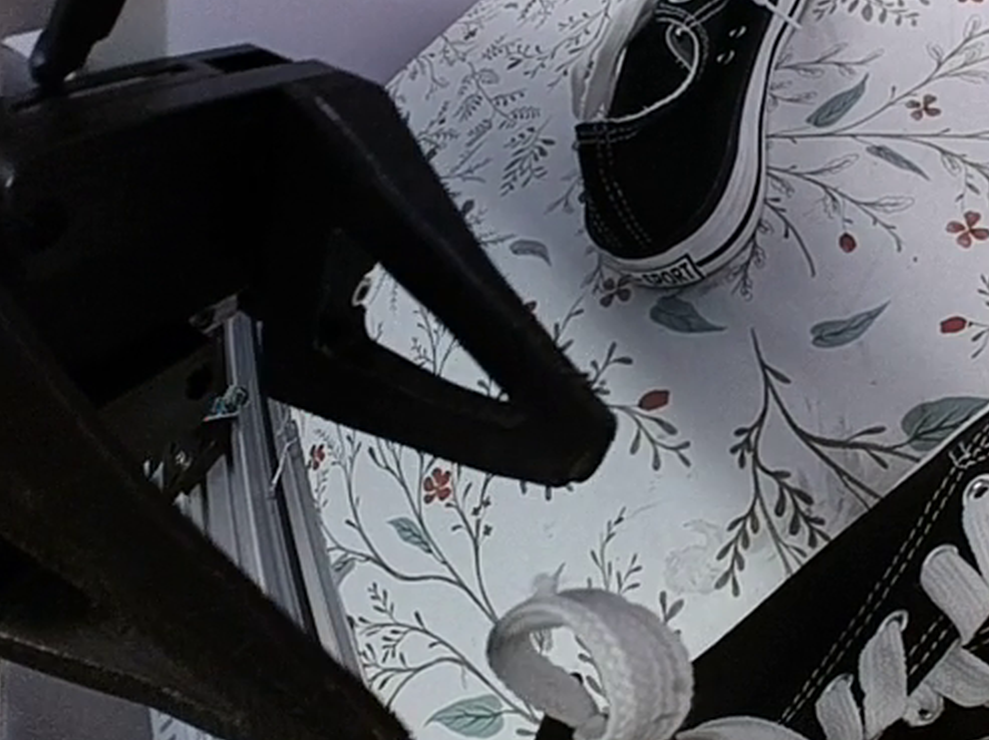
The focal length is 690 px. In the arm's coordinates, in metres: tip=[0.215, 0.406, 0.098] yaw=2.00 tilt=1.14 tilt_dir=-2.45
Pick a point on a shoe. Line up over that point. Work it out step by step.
Shoe: at (689, 67)
Going straight down, the gripper lands at: (606, 699)
Error right in the picture ≈ 0.019 m
Error up in the picture ≈ 0.207 m
Picture right, in the arm's axes = (cos(yaw), sin(yaw)) = (cos(2.00), sin(2.00)) = (-0.416, 0.909)
Picture up, in the arm's axes = (-sin(yaw), cos(yaw)) = (-0.909, -0.416)
Move = error right * picture right + error up * picture up = 0.019 * (-0.416, 0.909) + 0.207 * (-0.909, -0.416) = (-0.196, -0.069) m
New position = tip + move = (0.215, 0.406) + (-0.196, -0.069) = (0.019, 0.337) m
Length of the move = sqrt((-0.196)^2 + (-0.069)^2) = 0.208 m
Already lined up (within 0.02 m)? 0.208 >= 0.02, so no
